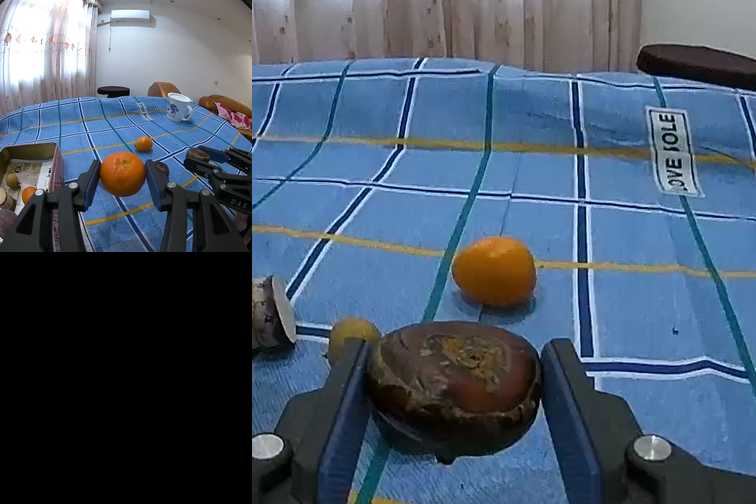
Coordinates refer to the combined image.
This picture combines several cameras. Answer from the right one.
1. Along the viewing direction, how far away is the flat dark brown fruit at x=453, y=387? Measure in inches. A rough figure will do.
approx. 4 in
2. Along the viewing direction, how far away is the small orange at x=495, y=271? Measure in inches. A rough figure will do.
approx. 9 in
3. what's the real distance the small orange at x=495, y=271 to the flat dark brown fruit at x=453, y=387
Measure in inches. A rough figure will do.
approx. 5 in
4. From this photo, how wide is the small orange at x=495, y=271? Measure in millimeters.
approx. 42 mm
